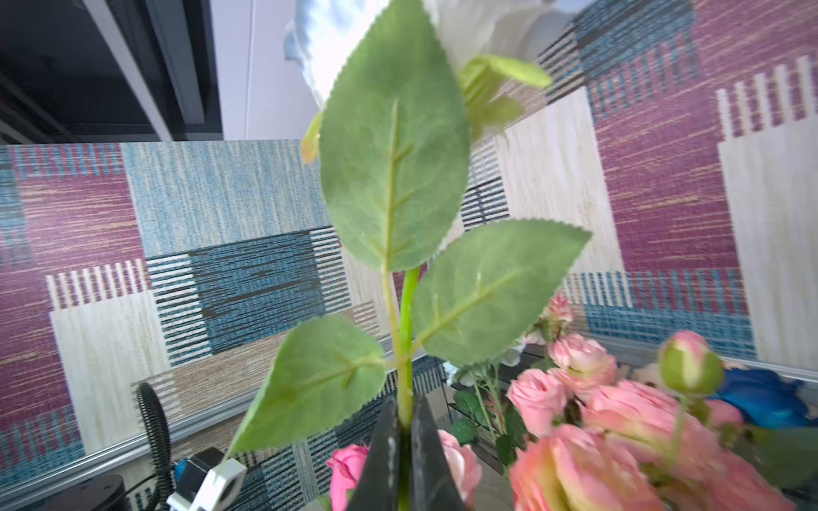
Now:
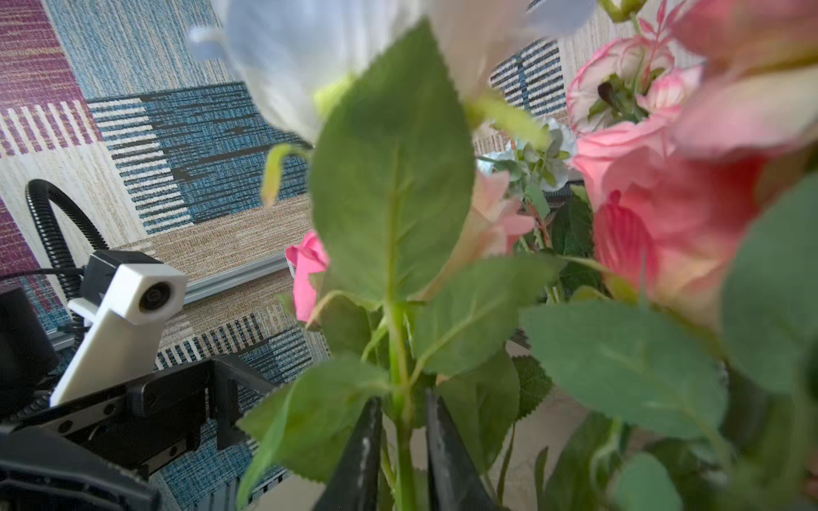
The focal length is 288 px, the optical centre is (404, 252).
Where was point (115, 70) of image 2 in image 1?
[173, 234]
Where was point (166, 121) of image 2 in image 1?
[205, 270]
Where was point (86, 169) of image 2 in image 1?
[132, 313]
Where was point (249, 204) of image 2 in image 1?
[261, 334]
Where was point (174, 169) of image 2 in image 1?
[204, 309]
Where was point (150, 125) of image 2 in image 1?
[191, 274]
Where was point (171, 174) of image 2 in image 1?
[201, 313]
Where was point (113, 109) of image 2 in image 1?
[166, 263]
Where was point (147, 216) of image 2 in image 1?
[173, 350]
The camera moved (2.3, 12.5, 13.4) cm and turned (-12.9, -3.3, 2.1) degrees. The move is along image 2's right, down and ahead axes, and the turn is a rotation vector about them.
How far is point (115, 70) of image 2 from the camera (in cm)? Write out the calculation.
Same point in image 1: (173, 234)
Lens distortion: small, but non-square pixels can throw off triangulation
Estimated depth ≈ 46.7 cm
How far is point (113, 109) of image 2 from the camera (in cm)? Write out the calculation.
Same point in image 1: (166, 263)
Lens distortion: small, but non-square pixels can throw off triangulation
Estimated depth ≈ 47.1 cm
